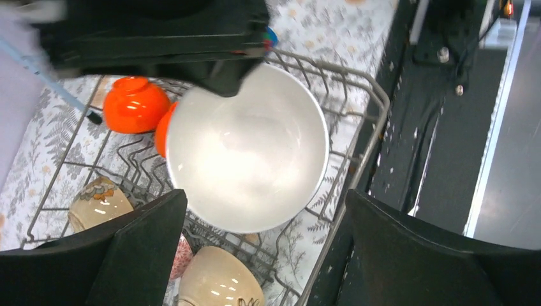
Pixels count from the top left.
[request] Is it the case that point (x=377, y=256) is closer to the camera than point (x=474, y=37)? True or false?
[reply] true
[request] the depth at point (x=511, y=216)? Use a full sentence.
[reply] Along the camera's viewing axis, point (x=511, y=216) is 320 mm out.
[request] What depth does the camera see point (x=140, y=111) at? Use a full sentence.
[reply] In camera coordinates, point (x=140, y=111) has a depth of 417 mm.
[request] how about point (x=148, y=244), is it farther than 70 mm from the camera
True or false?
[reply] true
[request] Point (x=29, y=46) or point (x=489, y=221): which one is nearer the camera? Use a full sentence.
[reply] Of point (x=29, y=46) and point (x=489, y=221), the shallower in depth is point (x=489, y=221).
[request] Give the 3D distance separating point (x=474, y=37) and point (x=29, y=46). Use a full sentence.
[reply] From point (x=474, y=37) to point (x=29, y=46) it is 826 mm.
